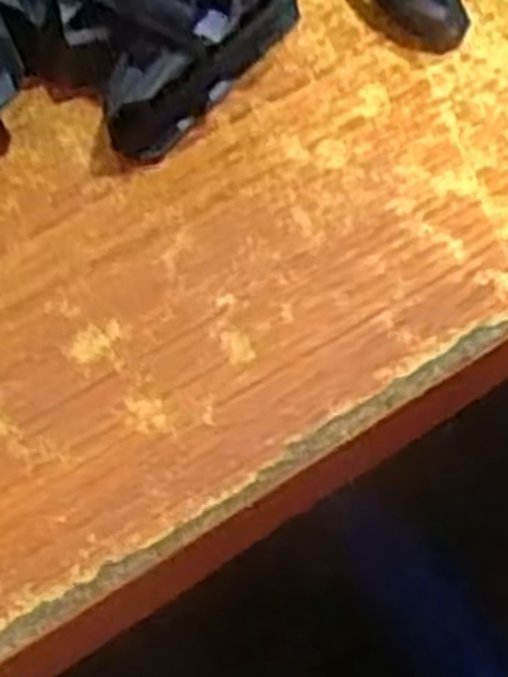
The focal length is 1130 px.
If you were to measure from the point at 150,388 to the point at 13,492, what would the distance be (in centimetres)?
4.0

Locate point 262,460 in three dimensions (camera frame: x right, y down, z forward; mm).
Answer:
(2, 28, 256)

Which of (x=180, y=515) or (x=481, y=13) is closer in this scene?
(x=180, y=515)

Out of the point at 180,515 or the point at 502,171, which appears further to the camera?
the point at 502,171

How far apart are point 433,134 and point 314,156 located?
0.104 feet

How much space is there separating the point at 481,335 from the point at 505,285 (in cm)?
1.5

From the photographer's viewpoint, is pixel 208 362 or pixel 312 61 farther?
pixel 312 61

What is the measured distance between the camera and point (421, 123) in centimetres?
30.6

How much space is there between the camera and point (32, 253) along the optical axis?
286 mm

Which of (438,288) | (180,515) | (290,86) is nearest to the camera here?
(180,515)

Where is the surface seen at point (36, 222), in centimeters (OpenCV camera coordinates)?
(-5.4, -2.8, 29.2)

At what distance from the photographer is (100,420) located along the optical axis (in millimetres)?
263

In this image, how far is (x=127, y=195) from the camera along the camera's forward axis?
0.967ft

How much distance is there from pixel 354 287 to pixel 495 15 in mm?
97

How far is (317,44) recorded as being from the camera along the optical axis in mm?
321

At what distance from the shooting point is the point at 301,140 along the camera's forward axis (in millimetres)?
304

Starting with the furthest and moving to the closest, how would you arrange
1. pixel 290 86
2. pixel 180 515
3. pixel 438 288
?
pixel 290 86
pixel 438 288
pixel 180 515

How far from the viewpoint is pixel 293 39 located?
0.321m

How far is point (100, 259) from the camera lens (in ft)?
0.939

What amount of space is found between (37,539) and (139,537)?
22mm

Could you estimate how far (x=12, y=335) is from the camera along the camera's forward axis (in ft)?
0.902

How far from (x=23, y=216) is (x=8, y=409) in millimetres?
54

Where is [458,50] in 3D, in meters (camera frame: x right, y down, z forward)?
(0.055, -0.075, 0.317)
